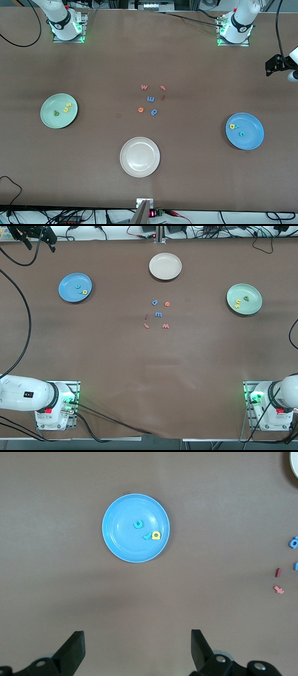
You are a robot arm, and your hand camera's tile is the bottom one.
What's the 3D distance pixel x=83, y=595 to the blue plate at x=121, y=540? I'd say 22.4 centimeters.
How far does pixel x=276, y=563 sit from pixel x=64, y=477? Roughly 69.7 centimeters in a straight line.
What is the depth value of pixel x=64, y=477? About 52.9 centimeters from the camera.
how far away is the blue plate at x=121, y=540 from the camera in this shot About 55.3 centimeters.
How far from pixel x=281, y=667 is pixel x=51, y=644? Roughly 81.1 centimeters.
